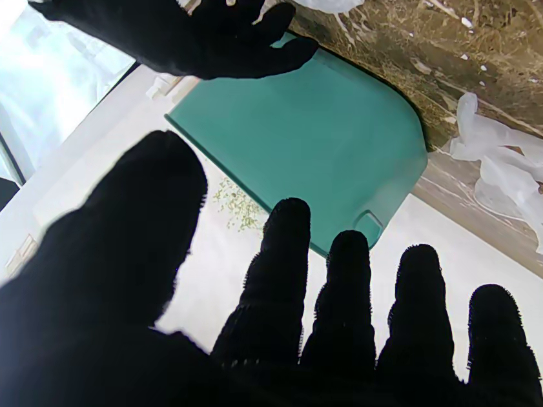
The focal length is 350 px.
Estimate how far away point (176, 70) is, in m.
0.232
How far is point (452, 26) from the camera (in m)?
0.189
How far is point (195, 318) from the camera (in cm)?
70.8
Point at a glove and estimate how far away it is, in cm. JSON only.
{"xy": [115, 2], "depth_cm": 19.0}
